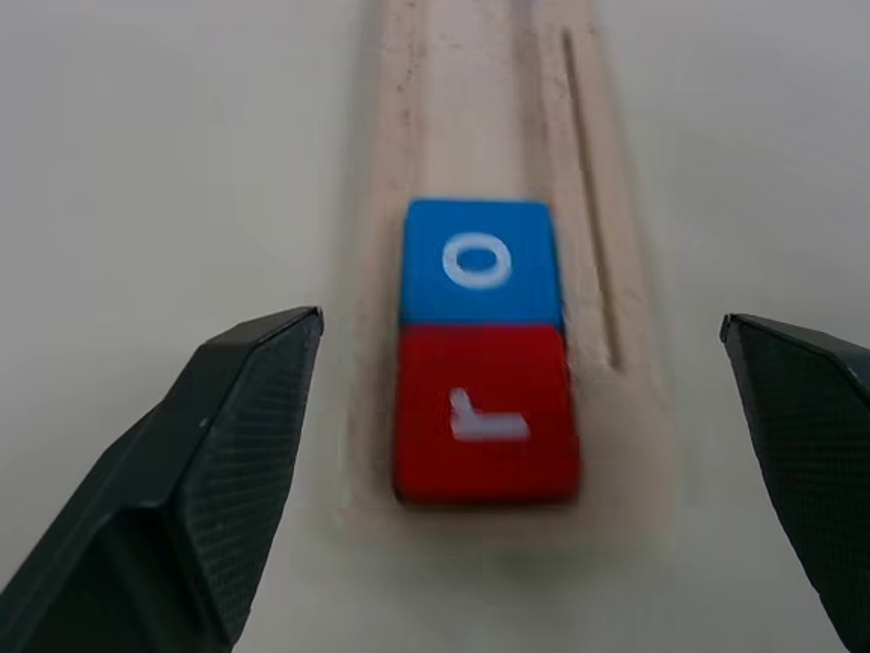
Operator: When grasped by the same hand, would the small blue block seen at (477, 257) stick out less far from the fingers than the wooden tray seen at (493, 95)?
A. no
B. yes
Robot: B.
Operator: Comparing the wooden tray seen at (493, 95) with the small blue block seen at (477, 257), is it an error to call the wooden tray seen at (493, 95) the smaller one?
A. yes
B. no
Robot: A.
